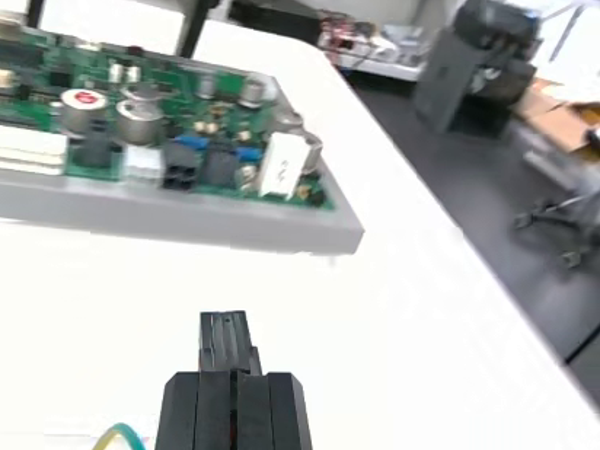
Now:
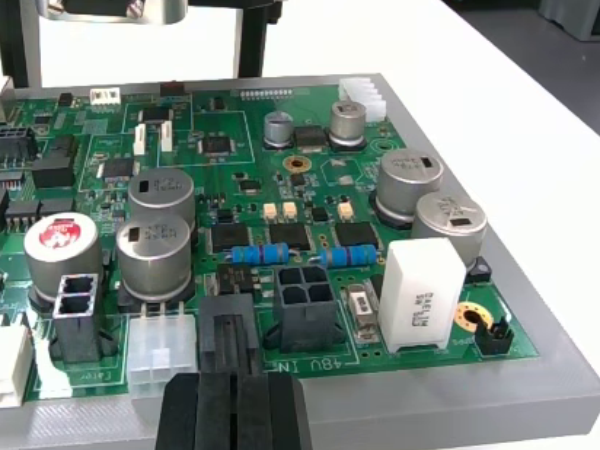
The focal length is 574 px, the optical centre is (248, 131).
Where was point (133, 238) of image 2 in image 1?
[128, 109]
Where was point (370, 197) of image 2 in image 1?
[259, 134]
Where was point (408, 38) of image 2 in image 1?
[298, 82]
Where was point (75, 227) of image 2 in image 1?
[93, 97]
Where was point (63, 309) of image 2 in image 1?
[86, 134]
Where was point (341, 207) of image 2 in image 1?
[242, 133]
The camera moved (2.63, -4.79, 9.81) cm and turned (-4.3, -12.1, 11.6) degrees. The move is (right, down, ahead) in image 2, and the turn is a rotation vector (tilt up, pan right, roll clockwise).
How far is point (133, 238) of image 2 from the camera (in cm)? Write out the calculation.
In image 1: (128, 109)
Lens distortion: small
Without the rotation = (128, 109) rotated by (4.3, 12.1, -11.6) degrees = (244, 79)
Shift in y = 79 - 238 = -159 px
Pixels from centre = 79 - 131 = -52 px
Depth = (focal length × move down - pixels from centre × move ahead) / shift = (574 × (-4.79) - (-52) × 9.81) / (-159) = (-2749.46 - (-510.12)) / (-159) = -2239.34 / (-159) = 14.1 cm
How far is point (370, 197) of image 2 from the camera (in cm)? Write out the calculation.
In image 1: (259, 134)
Lens distortion: small
Without the rotation = (259, 134) rotated by (4.3, 12.1, -11.6) degrees = (378, 76)
Shift in y = 76 - 197 = -121 px
Pixels from centre = 76 - 131 = -55 px
Depth = (focal length × move down - pixels from centre × move ahead) / shift = (574 × (-4.79) - (-55) × 9.81) / (-121) = (-2749.46 - (-539.55)) / (-121) = -2209.91 / (-121) = 18.3 cm
